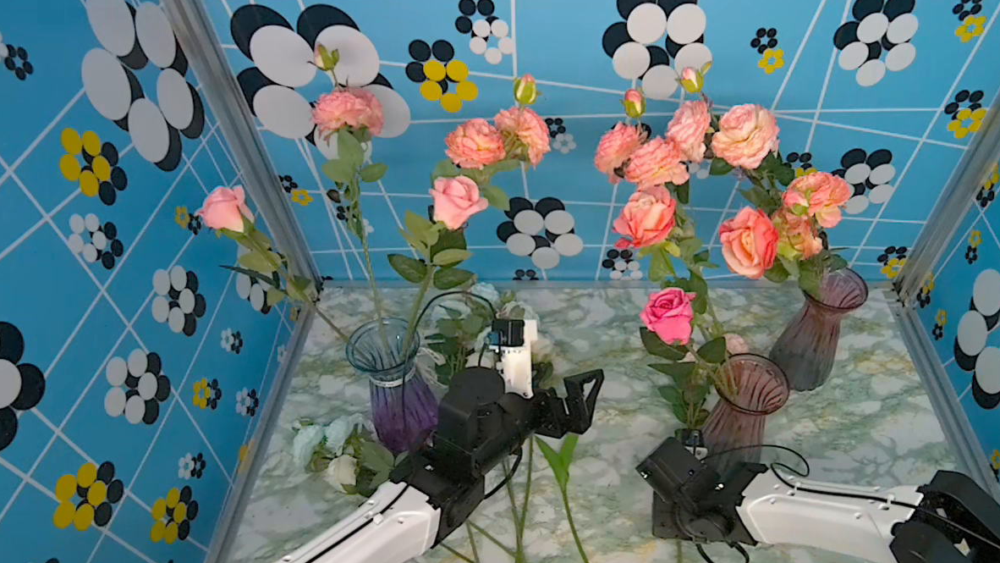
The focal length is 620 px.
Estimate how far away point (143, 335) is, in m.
0.791
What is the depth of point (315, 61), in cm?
81.5
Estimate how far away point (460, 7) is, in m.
0.875
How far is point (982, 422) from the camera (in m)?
1.066
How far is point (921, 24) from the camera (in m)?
0.881
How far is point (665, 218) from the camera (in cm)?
69.3
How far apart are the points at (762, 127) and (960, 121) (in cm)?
47.8
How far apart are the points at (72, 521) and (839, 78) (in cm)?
115.9
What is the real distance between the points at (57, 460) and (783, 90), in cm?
105.3
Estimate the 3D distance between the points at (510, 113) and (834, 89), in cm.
53.1
